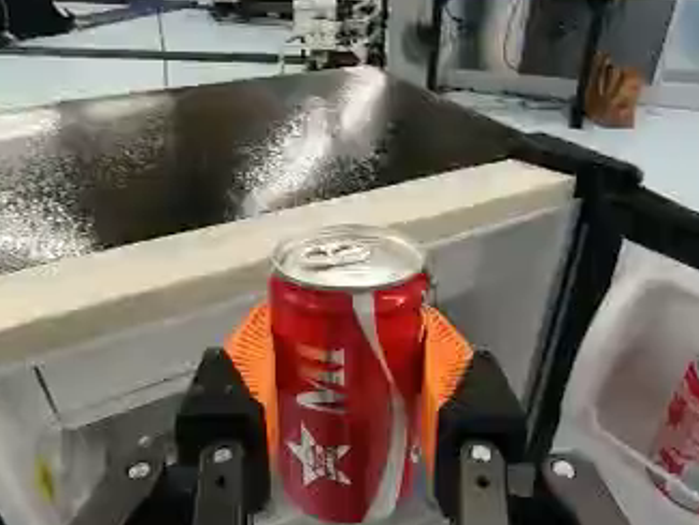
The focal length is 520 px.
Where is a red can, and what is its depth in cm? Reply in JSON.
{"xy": [347, 287], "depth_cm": 17.0}
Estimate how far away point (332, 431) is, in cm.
18.2
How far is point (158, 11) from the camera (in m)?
6.197
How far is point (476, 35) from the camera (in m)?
3.448
